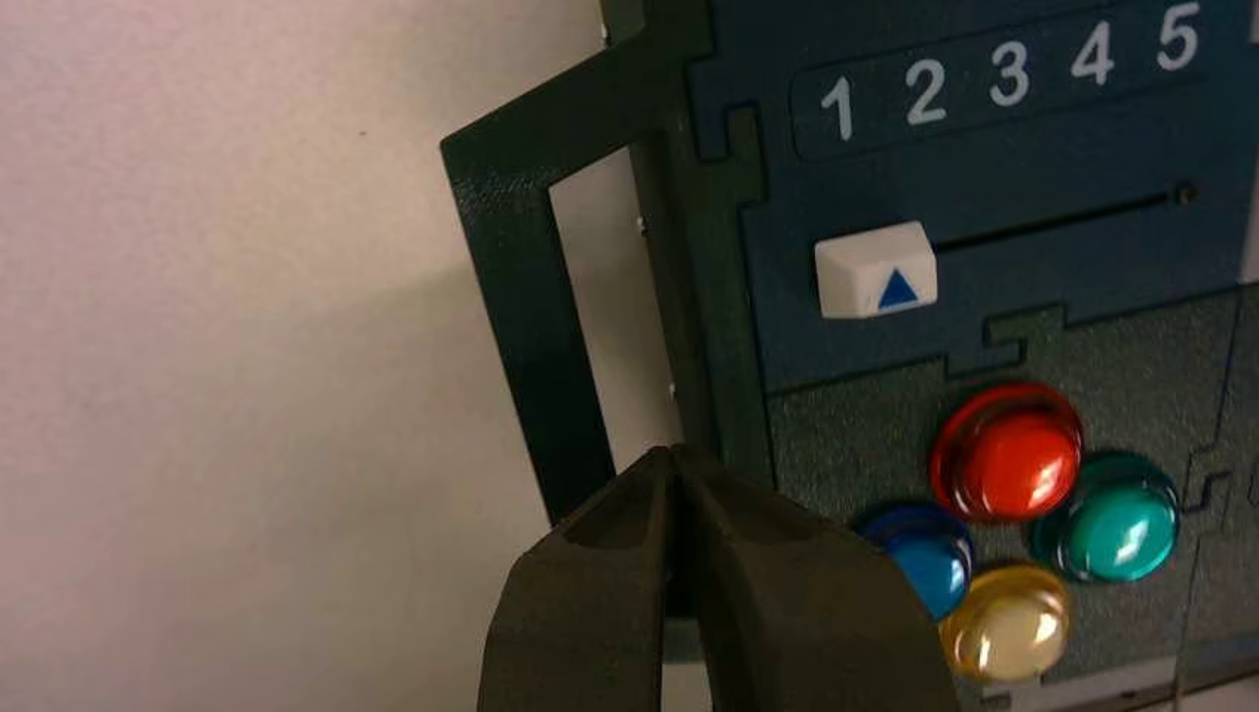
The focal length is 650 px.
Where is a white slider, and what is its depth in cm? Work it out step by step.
Pixel: (876, 272)
Edge pixels: (816, 285), (935, 259)
Span in pixels = √((935 − 816)² + (285 − 259)²) = 122 px
Real span ≈ 2.0 cm
Depth = focal length × real span ÷ span in pixels = 650 × 2.0 ÷ 122 = 10.7 cm
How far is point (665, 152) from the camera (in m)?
0.112
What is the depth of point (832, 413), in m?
0.132
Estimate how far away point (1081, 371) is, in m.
0.136
